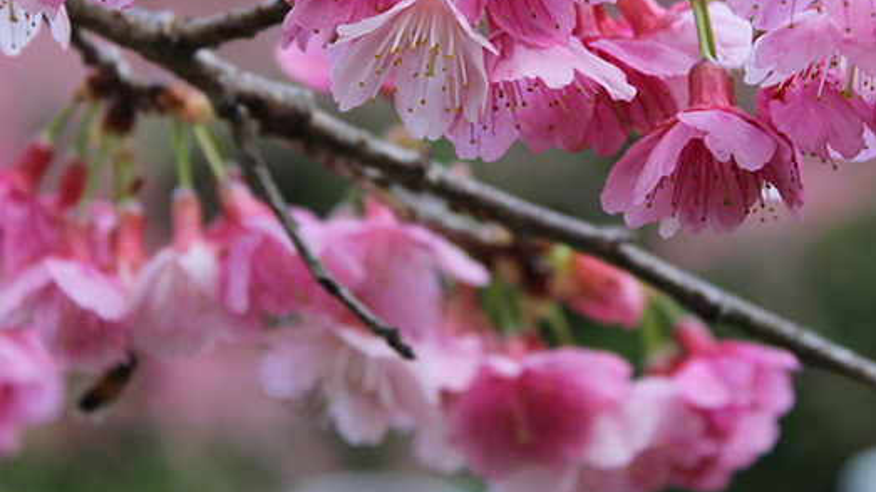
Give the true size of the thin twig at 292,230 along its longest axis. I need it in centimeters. Approximately 5.0 centimeters
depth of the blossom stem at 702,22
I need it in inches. Approximately 8.5 inches
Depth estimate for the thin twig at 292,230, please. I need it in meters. Approximately 0.245 meters
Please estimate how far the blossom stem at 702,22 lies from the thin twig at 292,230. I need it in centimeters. Approximately 7.6 centimeters
